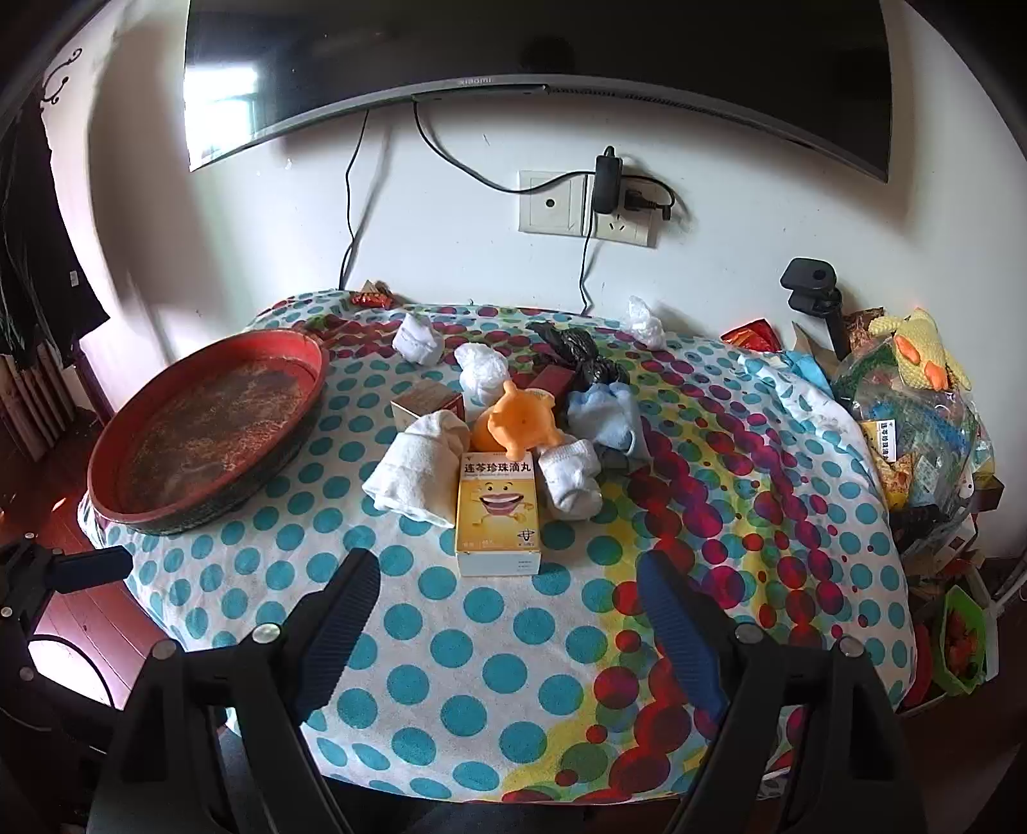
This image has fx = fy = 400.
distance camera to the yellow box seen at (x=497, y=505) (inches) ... 10
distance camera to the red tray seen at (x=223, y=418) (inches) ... 14
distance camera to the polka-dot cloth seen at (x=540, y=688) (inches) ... 7
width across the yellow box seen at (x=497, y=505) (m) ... 0.05
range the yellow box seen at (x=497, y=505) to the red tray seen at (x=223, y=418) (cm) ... 34
